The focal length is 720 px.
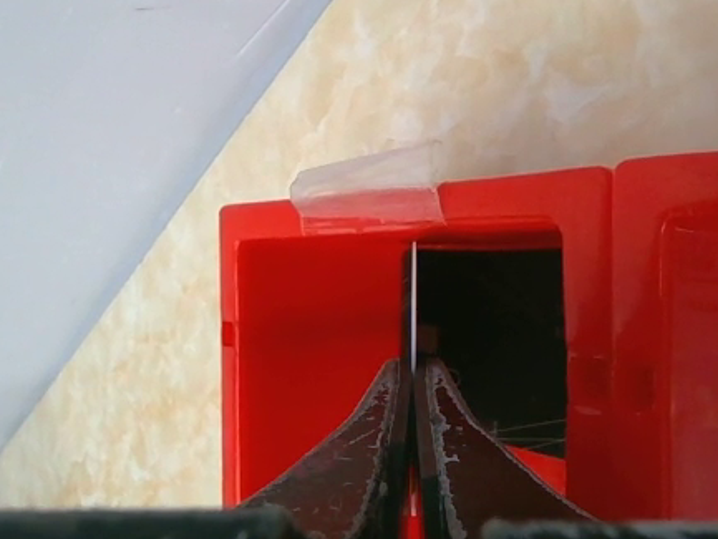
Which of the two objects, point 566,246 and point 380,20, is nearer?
point 566,246

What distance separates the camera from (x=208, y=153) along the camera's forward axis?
0.364 meters

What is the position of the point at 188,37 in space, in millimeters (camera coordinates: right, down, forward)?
(-68, -93, 297)

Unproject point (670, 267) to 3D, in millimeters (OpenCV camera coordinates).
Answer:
(46, 0, 102)

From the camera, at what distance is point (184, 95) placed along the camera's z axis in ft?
1.078

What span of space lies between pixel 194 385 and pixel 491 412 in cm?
22.9

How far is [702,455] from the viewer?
0.109m

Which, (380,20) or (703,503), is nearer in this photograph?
(703,503)

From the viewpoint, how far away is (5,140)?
0.319m

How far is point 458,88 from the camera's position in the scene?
239 millimetres

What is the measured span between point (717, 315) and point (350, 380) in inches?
4.80

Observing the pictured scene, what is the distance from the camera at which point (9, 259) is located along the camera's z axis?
1.321 feet

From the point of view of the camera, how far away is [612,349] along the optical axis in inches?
4.28

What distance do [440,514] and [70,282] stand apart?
1.356 ft

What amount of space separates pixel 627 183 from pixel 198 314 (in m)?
0.303

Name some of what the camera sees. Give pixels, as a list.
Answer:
- thin card (412, 291)

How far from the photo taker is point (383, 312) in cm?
22.0

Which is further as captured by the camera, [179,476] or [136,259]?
[136,259]
